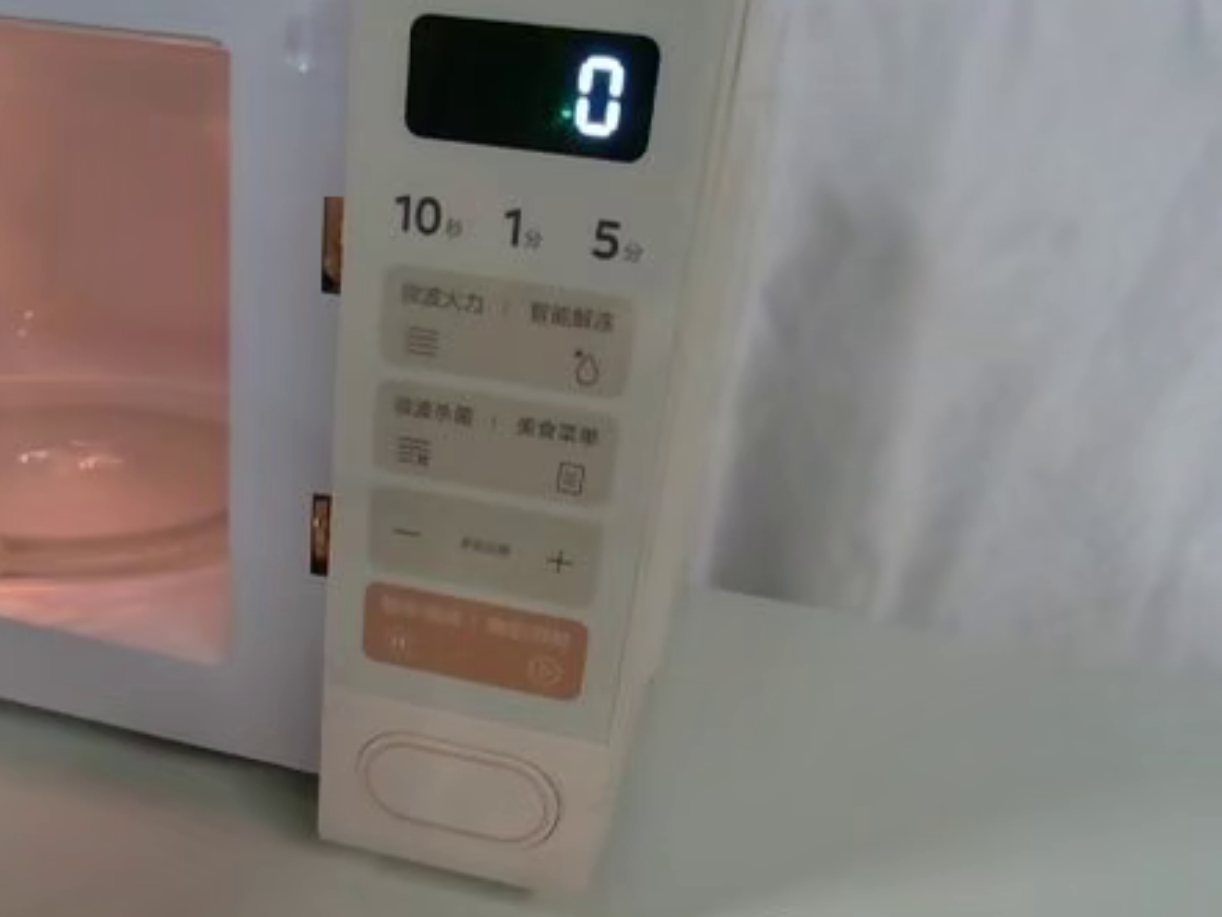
The photo places the button at a depth of 30.2 cm.
Tip to tip, the button measures about 5.8 cm.
